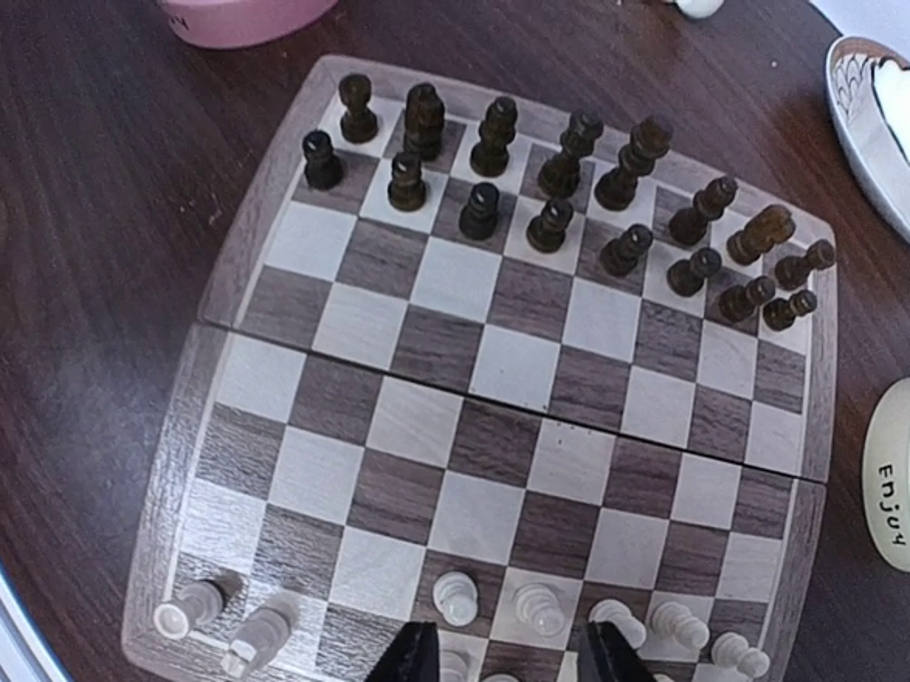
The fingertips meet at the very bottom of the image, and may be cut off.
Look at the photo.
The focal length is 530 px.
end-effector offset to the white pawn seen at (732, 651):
Right by 9.4 centimetres; down by 9.3 centimetres; forward by 5.7 centimetres.
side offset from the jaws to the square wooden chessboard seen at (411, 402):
Left by 3.5 centimetres.
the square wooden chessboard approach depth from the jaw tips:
10.8 centimetres.
